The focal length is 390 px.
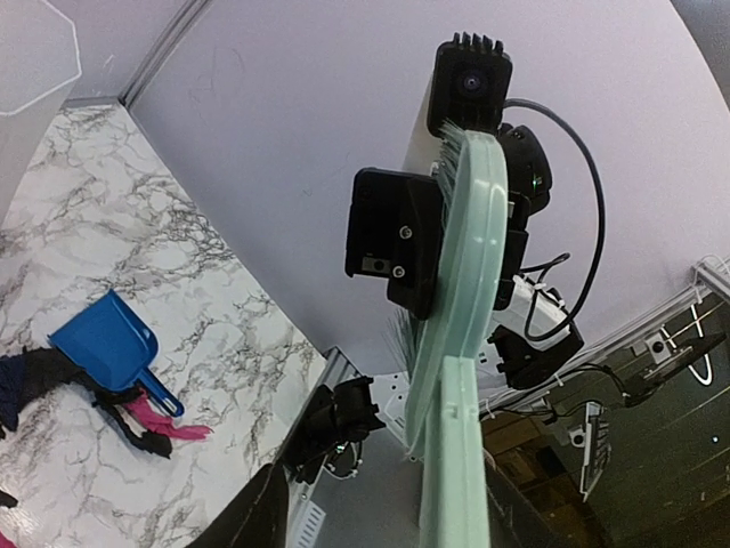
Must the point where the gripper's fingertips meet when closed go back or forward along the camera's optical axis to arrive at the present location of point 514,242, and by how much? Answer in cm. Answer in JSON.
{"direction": "forward", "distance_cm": 12.0}

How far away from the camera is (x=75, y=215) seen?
447 mm

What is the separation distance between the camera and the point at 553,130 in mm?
548

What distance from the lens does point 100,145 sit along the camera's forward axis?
21.42 inches

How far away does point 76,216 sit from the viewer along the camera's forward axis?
0.449m

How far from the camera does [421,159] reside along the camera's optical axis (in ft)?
0.683

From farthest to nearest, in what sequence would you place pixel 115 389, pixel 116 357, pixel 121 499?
pixel 116 357
pixel 115 389
pixel 121 499

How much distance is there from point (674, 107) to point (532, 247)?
14.71 inches

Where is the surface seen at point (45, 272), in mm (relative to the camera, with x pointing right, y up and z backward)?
(-420, 12, -371)

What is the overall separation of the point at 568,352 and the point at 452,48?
418 mm

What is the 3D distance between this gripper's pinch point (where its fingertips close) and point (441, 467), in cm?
3.4

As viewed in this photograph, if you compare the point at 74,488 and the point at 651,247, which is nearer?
the point at 74,488

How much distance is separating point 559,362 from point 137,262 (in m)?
0.619

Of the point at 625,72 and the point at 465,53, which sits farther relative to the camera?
the point at 625,72

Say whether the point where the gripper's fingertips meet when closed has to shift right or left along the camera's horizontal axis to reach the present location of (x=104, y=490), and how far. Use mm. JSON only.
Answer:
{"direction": "left", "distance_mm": 292}

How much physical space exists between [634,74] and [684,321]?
473 mm

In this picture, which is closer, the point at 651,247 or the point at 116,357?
the point at 116,357

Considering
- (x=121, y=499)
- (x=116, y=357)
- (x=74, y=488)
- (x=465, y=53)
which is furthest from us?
(x=116, y=357)

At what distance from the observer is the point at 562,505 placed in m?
3.054

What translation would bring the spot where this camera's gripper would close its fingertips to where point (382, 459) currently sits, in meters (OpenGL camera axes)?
(0.020, -0.302, -0.623)

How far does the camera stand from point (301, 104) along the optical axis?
2.065ft

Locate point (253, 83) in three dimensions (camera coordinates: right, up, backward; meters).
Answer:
(-0.221, 0.368, -0.632)

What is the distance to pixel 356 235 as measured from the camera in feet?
0.718

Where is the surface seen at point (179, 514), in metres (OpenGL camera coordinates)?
(-0.228, -0.275, -0.360)

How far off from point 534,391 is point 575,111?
1.758ft

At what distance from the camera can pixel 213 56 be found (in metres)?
0.623

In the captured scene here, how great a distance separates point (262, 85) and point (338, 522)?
0.769 m
